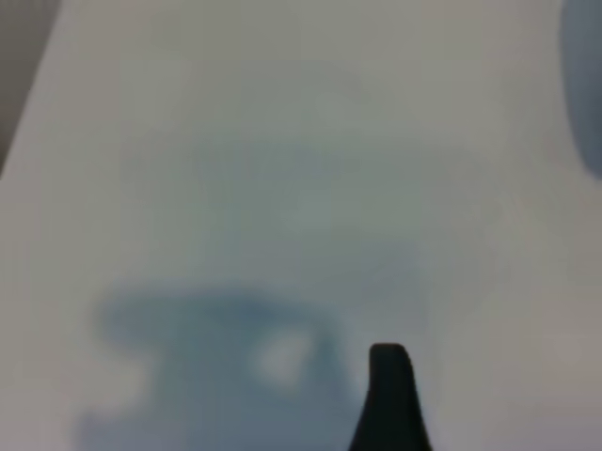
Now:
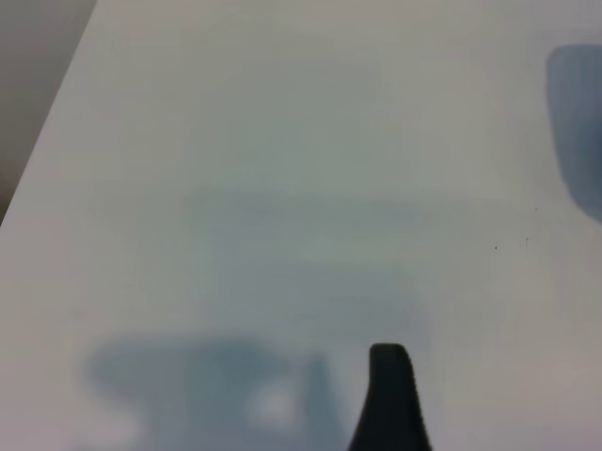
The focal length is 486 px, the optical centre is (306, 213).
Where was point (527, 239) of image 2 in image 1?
[540, 206]
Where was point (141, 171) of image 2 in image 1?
[131, 136]
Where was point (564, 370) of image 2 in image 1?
[574, 345]
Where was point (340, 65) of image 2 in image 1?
[342, 14]
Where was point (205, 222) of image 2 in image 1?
[200, 191]
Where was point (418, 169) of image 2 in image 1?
[425, 131]
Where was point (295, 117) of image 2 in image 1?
[295, 75]
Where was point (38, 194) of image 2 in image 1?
[24, 162]
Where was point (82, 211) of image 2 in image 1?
[71, 181]
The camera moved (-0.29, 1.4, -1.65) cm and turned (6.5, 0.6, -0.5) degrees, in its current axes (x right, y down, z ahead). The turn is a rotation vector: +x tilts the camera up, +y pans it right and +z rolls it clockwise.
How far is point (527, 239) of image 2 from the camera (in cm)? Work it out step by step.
In image 1: (540, 206)
Lens distortion: small
Corrected for the turn = (540, 206) rotated by (-6.5, -0.6, 0.5) degrees = (535, 263)
Disparity in y = 263 − 239 = 24 px
Pixels from centre = 263 − 213 = 50 px
Depth = (focal length × move down − pixels from centre × move ahead) ÷ disparity = (486 × 1.4 − 50 × (-1.65)) ÷ 24 = (680.4 − (-82.5)) ÷ 24 = 762.9 ÷ 24 = 31.8 cm
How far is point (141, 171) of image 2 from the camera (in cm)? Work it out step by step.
In image 1: (131, 136)
Lens distortion: small
Corrected for the turn = (131, 136) rotated by (-6.5, -0.6, 0.5) degrees = (128, 190)
Disparity in y = 190 − 171 = 19 px
Pixels from centre = 190 − 213 = -23 px
Depth = (focal length × move down − pixels from centre × move ahead) ÷ disparity = (486 × 1.4 − (-23) × (-1.65)) ÷ 19 = (680.4 − 37.95) ÷ 19 = 642.45 ÷ 19 = 33.8 cm
